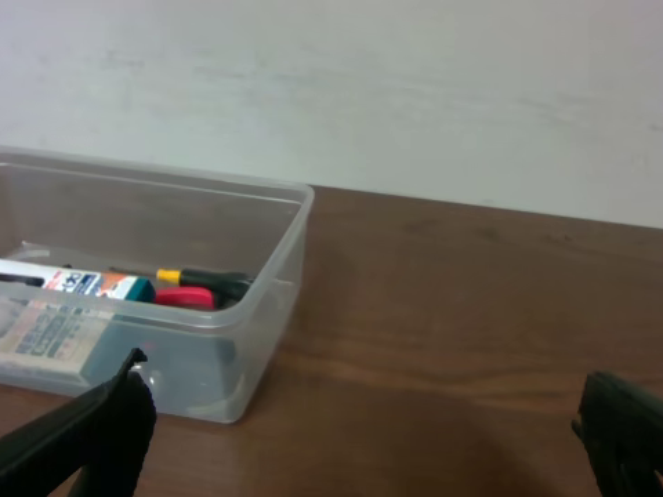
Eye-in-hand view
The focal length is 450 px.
(1) For alignment with the screwdriver at (229,283), is a rightward move of the end effector required? Format: JSON
Solution: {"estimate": false}
